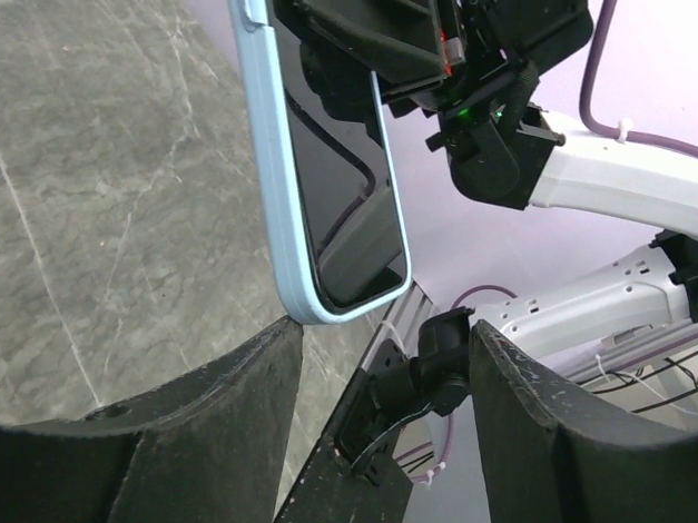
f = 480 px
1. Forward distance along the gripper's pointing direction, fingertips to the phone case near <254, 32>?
Estimated 4.6 centimetres.
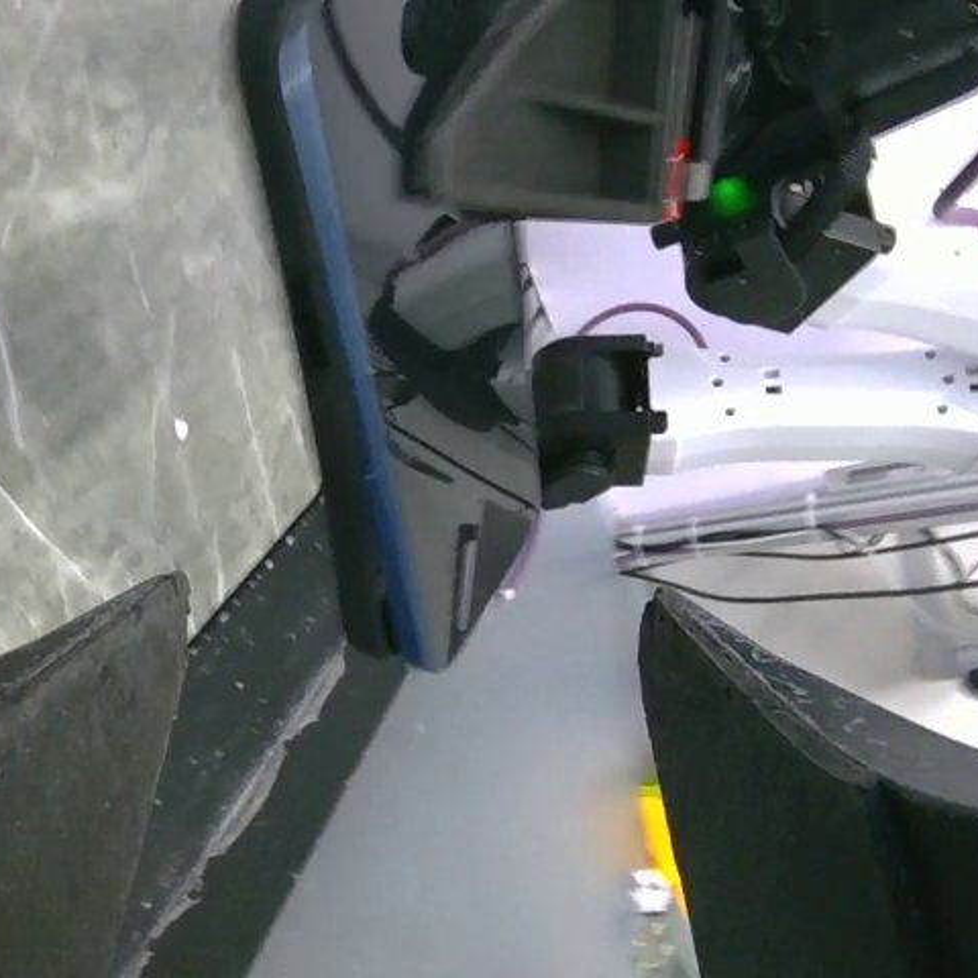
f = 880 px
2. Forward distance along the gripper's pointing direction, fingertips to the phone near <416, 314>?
Estimated 6.1 centimetres.
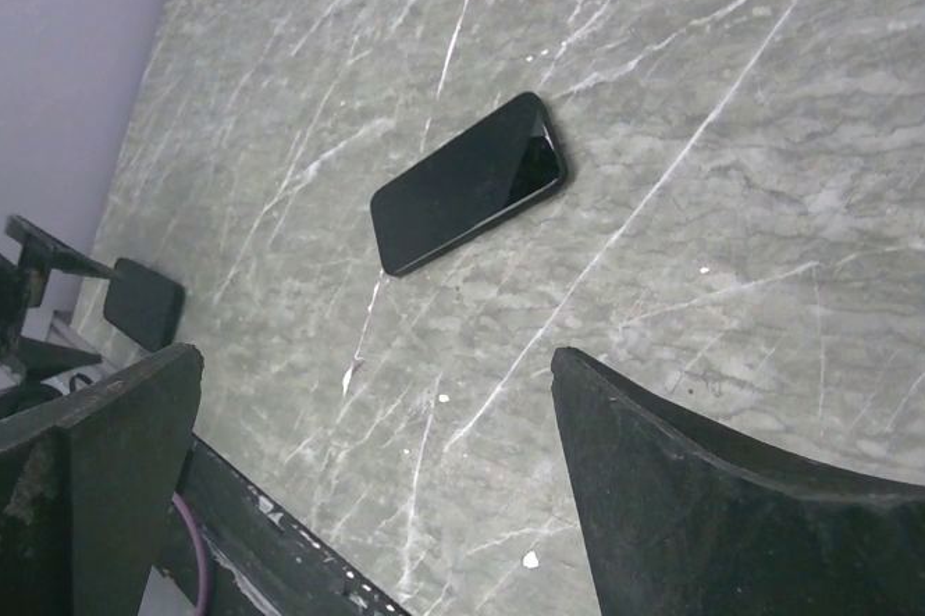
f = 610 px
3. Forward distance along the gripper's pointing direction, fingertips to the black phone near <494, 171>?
Estimated 21.7 centimetres.
